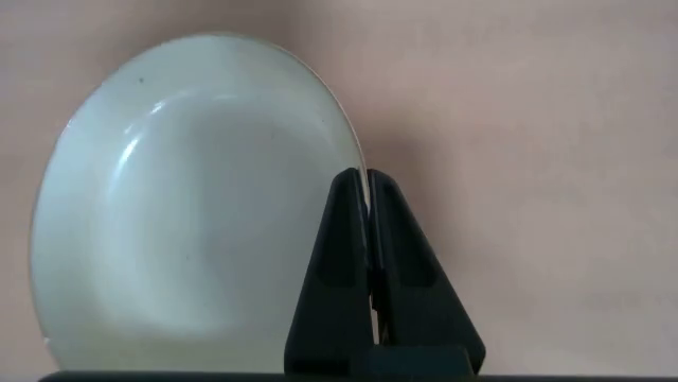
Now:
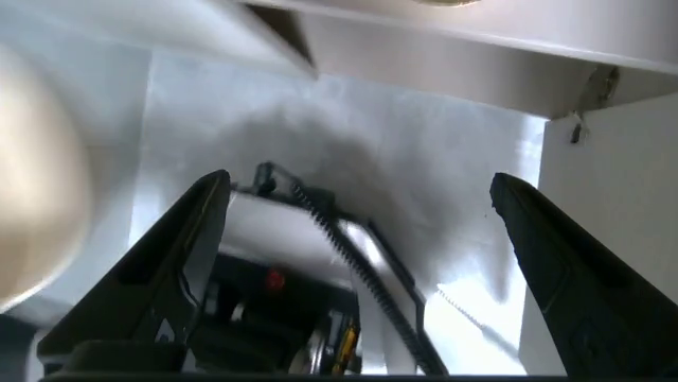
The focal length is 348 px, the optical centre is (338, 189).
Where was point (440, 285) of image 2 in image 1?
out of view
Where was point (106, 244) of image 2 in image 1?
out of view
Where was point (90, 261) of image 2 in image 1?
out of view
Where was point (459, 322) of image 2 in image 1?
out of view
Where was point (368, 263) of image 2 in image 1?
out of view
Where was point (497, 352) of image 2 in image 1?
out of view
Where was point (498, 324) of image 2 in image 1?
out of view
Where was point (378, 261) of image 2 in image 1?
out of view
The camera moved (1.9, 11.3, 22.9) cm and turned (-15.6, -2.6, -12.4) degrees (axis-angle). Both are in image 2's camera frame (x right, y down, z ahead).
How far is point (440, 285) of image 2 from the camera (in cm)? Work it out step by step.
Match in image 1: out of view, so can't triangulate
Depth by eye ≈ 74.6 cm
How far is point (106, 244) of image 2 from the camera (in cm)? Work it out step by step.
Match in image 1: out of view, so can't triangulate
Depth by eye ≈ 82.9 cm
